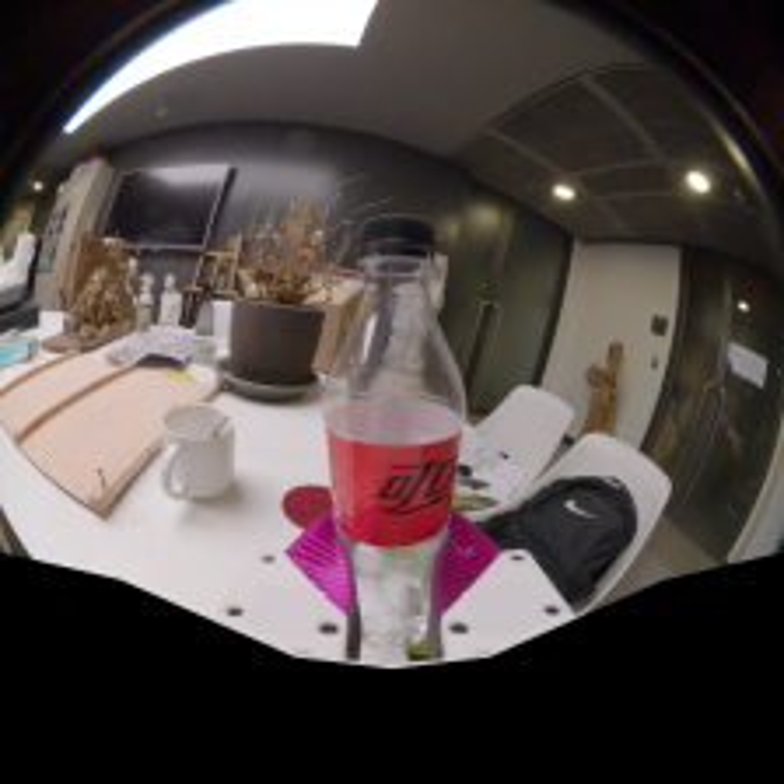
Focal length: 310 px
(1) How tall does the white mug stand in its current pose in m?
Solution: Its top is 0.088 m up.
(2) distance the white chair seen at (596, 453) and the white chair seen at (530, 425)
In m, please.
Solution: My estimate is 0.438 m.
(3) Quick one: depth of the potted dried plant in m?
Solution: Close to 0.645 m.
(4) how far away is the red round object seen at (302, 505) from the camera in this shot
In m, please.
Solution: Roughly 0.337 m from the viewpoint.
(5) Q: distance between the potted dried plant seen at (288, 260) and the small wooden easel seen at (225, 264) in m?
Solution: My estimate is 2.173 m.
